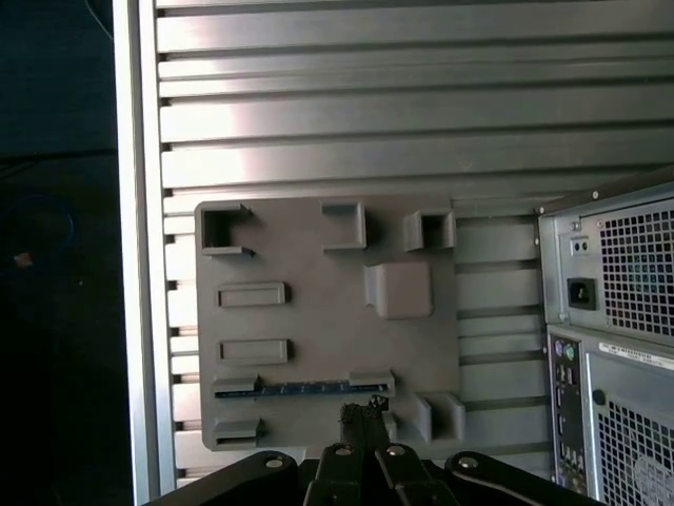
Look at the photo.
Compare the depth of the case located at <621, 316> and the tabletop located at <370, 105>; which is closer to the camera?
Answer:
the case
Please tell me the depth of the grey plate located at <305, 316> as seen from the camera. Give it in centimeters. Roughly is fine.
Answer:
35cm
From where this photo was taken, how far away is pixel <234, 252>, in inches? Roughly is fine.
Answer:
12in
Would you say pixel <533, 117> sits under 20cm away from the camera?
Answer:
no
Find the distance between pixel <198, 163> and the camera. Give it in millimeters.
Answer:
358mm
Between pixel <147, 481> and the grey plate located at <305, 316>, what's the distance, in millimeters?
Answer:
192mm
